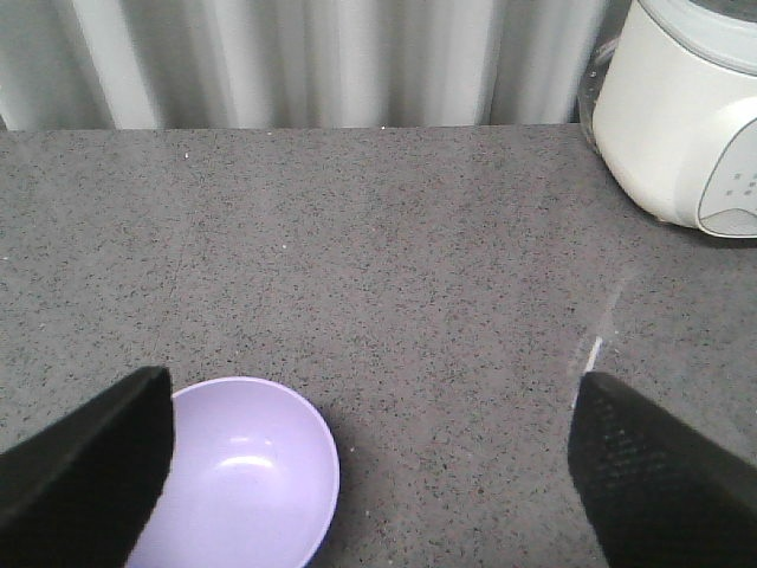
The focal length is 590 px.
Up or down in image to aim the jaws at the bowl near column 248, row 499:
down
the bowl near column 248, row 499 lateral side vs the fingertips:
left
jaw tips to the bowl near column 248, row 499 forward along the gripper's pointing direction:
19.1cm
